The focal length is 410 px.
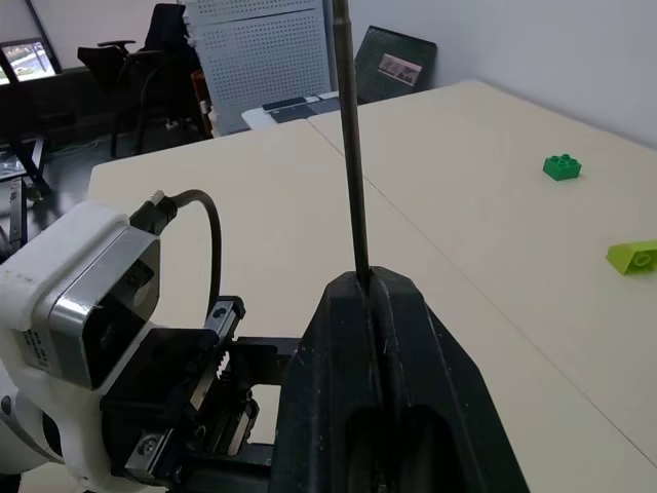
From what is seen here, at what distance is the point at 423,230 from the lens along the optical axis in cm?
46.5

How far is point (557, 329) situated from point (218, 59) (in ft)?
4.565

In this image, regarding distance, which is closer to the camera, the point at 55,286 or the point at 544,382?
the point at 55,286

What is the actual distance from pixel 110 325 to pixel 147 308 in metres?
0.029

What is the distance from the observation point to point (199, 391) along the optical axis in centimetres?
14.8

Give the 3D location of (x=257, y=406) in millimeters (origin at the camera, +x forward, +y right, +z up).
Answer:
(191, -32, -76)

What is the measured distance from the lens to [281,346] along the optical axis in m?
0.169

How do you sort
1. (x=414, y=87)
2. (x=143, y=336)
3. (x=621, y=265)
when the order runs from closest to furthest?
(x=143, y=336), (x=621, y=265), (x=414, y=87)

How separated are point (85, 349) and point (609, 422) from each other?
12.91 inches

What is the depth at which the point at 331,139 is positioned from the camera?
2.288 feet

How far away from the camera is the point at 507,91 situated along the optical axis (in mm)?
792

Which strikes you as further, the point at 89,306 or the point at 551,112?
the point at 551,112

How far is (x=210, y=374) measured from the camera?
0.158 m

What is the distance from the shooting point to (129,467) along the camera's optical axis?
12.8 cm

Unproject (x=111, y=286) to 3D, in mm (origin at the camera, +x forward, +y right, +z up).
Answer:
(116, -61, -11)

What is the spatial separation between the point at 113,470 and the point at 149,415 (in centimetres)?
3.4

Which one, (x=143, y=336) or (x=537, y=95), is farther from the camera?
(x=537, y=95)

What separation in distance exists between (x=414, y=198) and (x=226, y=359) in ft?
1.292

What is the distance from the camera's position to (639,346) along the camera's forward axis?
32.4cm

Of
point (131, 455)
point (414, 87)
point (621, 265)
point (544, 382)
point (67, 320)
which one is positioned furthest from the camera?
point (414, 87)

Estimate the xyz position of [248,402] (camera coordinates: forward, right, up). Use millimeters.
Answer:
(185, -35, -71)

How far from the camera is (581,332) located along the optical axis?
0.339m

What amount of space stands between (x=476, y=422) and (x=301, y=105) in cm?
125.0
